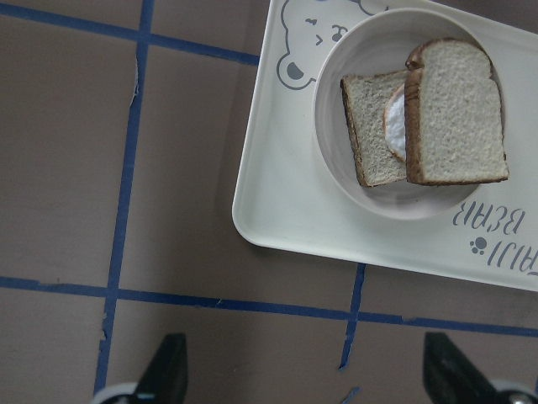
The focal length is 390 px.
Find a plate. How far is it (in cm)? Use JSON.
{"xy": [378, 46], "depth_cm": 37.5}
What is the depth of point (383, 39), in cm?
37.2
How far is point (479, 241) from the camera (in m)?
0.418
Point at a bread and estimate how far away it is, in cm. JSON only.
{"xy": [452, 98], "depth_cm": 34.6}
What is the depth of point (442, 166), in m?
0.344
